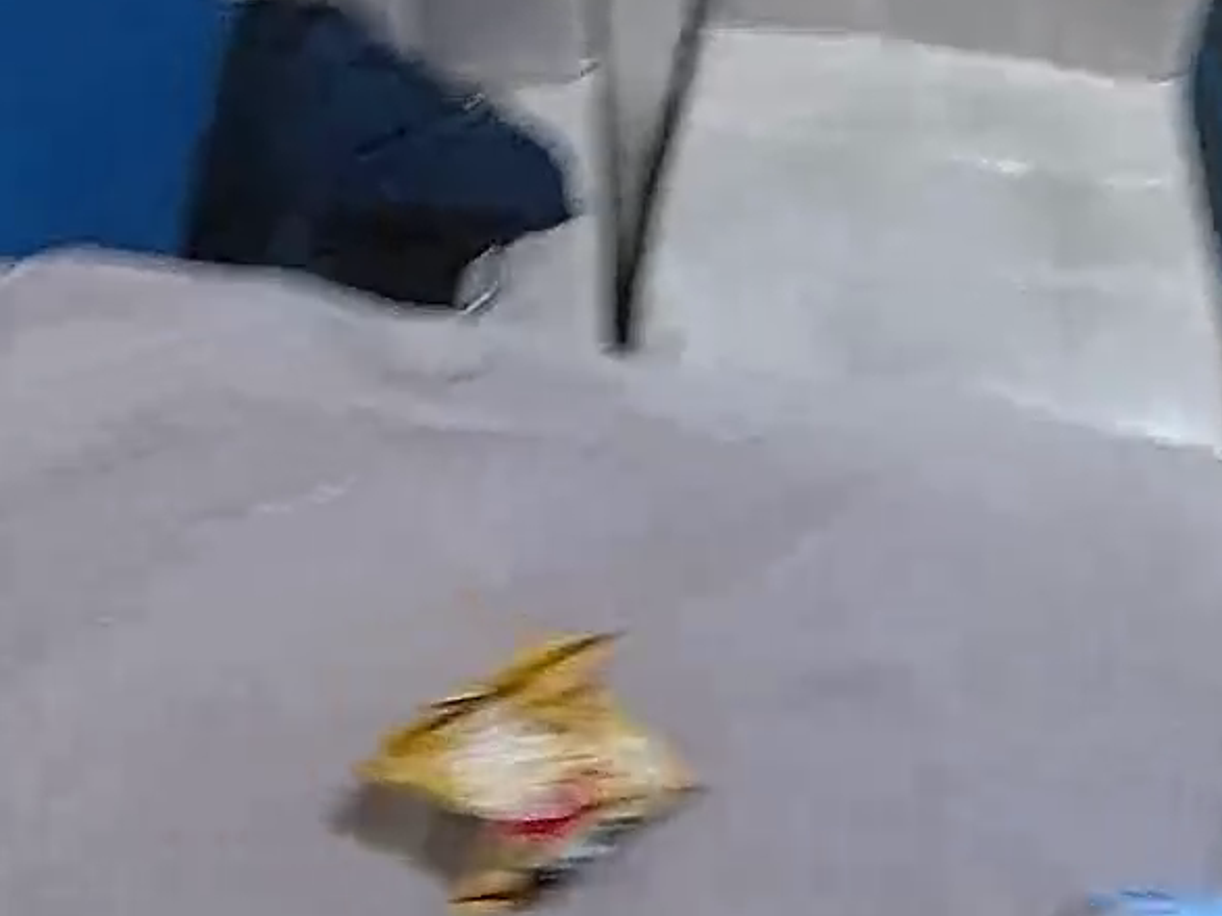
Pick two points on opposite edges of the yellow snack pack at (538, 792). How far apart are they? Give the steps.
Physical size ≈ 5.9 cm
Edges: (474, 688), (583, 865)
Apparent size = √((583 - 474)² + (865 - 688)²) = 208 px
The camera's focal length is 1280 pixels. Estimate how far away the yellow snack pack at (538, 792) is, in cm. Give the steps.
Depth = focal length · physical size / apparent size = 1280 · 5.9 / 208 = 36.3 cm
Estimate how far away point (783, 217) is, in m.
0.838
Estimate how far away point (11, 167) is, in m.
0.591
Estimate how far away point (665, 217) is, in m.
0.832
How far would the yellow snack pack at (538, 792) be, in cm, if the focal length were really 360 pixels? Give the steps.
Depth = focal length · physical size / apparent size = 360 · 5.9 / 208 = 10.2 cm
